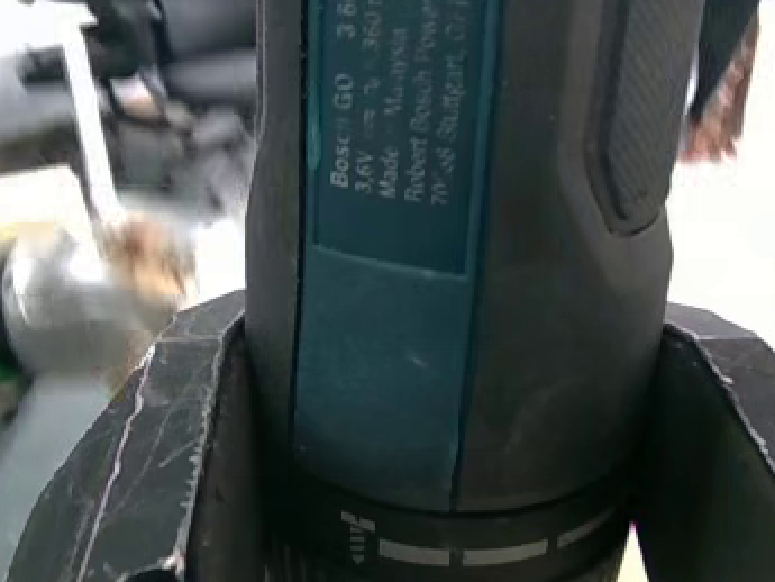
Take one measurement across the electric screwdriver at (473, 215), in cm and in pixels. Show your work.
True span ≈ 3.2 cm
Edge pixels: (250, 211), (663, 219)
Span in pixels = √((663 − 250)² + (219 − 211)²) = 413 px
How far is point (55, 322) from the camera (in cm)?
35.0
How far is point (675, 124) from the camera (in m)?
0.07
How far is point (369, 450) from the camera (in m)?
0.07
